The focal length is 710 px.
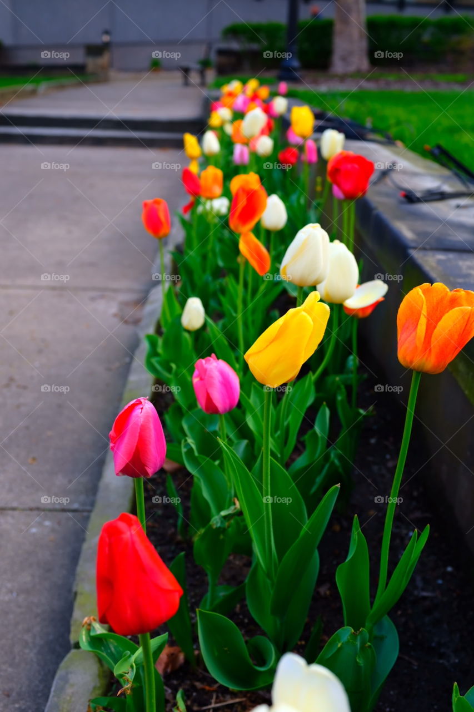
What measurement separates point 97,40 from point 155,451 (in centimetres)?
2636

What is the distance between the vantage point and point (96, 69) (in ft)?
66.2

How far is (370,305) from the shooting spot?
6.00 ft

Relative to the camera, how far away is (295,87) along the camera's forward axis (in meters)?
11.2

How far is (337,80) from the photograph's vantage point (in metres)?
13.7

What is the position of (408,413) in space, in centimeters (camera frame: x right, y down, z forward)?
(27, 9, 111)

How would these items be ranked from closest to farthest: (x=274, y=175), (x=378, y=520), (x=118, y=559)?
(x=118, y=559), (x=378, y=520), (x=274, y=175)

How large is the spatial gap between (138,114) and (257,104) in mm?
6710

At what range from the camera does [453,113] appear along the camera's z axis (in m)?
7.18

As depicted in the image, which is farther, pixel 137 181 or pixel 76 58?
pixel 76 58

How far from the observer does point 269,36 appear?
20172 millimetres

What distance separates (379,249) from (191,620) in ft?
4.71

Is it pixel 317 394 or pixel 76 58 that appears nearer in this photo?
pixel 317 394

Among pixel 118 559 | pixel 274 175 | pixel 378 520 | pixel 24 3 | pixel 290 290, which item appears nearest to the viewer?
pixel 118 559

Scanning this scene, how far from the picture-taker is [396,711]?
4.90 ft

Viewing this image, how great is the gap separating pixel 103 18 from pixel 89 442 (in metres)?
24.8

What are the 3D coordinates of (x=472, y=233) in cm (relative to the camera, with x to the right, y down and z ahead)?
(80, -41, 239)

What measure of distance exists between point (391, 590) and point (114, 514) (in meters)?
1.07

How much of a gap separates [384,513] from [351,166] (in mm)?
1010

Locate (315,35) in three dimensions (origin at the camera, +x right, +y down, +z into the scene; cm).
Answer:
(216, -880, 1941)

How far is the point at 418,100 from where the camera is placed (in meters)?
9.34

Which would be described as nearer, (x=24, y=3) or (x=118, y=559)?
(x=118, y=559)

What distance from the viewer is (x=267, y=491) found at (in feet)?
4.10
